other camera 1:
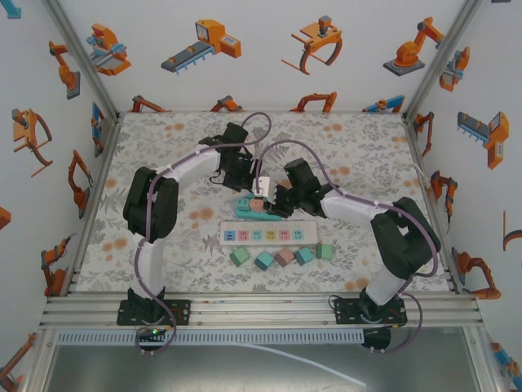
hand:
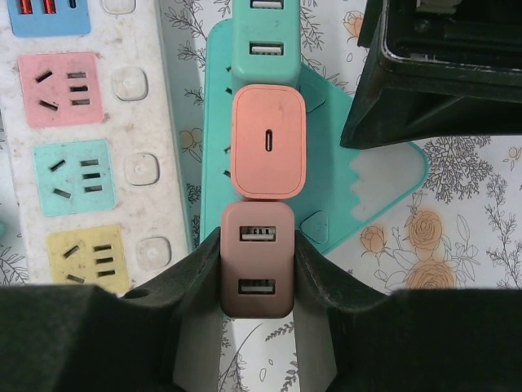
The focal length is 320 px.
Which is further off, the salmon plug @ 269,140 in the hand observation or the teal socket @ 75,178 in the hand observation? That would be the teal socket.
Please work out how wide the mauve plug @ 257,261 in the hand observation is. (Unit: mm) The mauve plug @ 257,261 in the hand observation: about 26 millimetres.
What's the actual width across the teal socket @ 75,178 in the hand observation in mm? Looks like 34 millimetres.
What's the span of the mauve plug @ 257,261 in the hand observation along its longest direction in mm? About 41 millimetres, I think.
